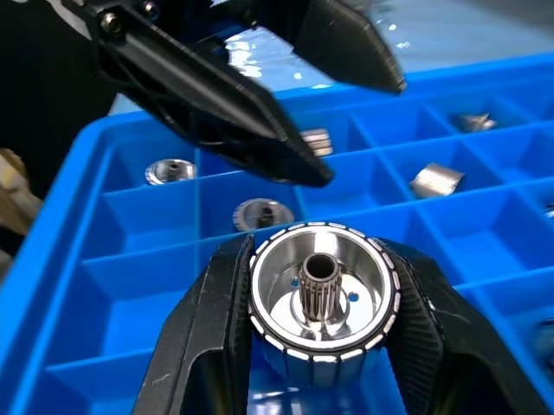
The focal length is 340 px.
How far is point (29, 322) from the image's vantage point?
11.4cm

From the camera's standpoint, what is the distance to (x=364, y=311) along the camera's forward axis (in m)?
0.079

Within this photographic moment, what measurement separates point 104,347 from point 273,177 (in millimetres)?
109

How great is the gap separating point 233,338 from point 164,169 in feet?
0.536

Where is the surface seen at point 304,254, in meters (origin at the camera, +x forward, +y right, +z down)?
(0.090, 0.008, 0.012)

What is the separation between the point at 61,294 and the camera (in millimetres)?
130

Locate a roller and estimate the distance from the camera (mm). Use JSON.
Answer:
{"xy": [319, 298], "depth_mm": 75}

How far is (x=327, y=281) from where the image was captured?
73 mm

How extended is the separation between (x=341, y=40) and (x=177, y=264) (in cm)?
11.6

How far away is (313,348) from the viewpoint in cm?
7.0

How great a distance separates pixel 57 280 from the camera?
0.134 metres

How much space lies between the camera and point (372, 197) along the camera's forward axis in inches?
8.06

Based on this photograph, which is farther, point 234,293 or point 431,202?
point 431,202

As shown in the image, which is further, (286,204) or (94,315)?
(286,204)

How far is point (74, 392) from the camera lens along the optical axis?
0.117m

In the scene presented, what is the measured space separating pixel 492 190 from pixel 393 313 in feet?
0.424

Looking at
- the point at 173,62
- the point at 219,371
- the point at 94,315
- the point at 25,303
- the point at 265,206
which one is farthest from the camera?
the point at 265,206

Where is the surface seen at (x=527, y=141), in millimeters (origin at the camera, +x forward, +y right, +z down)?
(205, 155, -41)
